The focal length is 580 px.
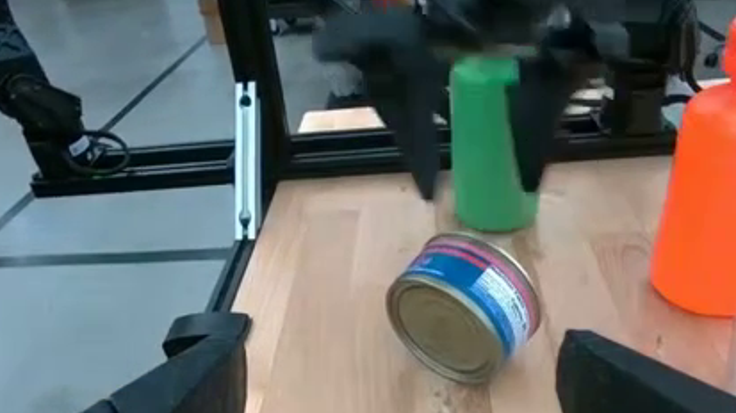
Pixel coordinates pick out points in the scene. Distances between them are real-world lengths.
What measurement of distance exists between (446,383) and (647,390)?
0.288m

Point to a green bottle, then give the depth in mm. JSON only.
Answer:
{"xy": [492, 162], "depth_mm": 456}

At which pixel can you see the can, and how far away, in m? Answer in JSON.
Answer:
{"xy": [466, 307], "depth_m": 0.312}

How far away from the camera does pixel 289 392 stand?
1.166 feet

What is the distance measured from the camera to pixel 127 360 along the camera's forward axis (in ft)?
5.032

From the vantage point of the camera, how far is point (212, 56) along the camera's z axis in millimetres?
3913

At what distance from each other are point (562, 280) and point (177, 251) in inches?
69.17

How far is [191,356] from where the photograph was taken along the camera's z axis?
0.088m

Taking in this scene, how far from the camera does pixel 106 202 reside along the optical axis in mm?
2370

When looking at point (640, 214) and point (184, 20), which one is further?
point (184, 20)

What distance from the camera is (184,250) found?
1.992 meters

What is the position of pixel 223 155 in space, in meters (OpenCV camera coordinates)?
(-0.163, -0.056, 0.644)

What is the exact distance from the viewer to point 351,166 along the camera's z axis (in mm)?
600

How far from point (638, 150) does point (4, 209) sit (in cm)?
256.0

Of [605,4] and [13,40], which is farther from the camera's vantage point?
[13,40]

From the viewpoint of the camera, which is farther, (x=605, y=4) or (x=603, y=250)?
(x=603, y=250)

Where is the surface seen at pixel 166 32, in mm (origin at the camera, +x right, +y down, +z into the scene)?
(-1555, -1332, 4451)

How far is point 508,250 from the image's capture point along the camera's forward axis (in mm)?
465

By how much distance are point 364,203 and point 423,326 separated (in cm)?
22.7
